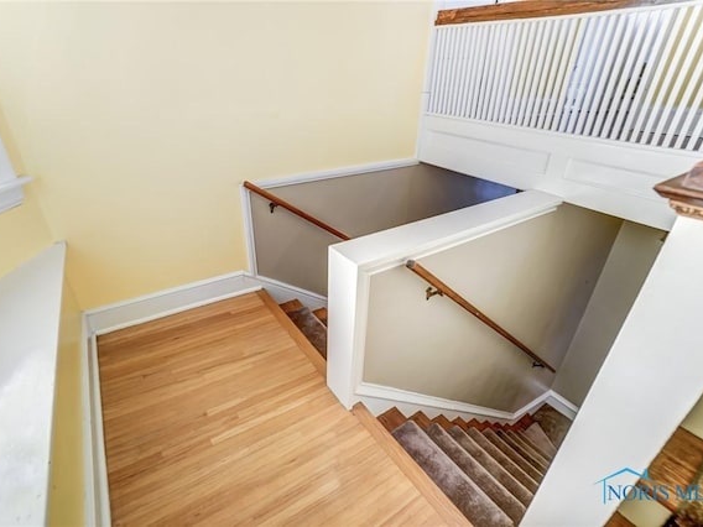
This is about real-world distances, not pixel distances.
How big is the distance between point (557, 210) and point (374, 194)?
1.32 metres

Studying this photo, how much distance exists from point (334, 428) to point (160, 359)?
1089mm

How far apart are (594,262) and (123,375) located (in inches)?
139

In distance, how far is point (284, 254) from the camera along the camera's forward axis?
266 centimetres

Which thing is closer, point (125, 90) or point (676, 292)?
point (676, 292)

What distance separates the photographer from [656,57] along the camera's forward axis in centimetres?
179

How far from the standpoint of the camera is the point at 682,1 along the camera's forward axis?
5.47ft

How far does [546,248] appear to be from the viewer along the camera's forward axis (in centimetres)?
244

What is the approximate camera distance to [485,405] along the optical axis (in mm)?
3079

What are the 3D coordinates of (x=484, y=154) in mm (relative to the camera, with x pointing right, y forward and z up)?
(946, 2614, 784)

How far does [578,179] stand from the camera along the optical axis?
2174mm

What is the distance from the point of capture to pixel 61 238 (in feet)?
5.99

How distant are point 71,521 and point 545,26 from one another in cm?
300

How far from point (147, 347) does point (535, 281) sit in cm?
257

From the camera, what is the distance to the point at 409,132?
2.91 meters

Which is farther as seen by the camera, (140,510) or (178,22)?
(178,22)

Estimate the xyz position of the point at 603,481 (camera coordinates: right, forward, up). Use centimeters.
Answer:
(67, 99, -59)

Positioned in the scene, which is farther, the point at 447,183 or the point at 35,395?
the point at 447,183

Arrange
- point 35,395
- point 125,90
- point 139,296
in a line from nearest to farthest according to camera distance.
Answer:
1. point 35,395
2. point 125,90
3. point 139,296

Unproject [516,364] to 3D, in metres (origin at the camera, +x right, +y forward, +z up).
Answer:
(1.39, 3.09, -0.85)

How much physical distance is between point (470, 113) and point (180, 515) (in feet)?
9.24

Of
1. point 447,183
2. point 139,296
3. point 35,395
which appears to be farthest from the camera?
point 447,183

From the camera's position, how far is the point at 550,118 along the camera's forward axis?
2213mm
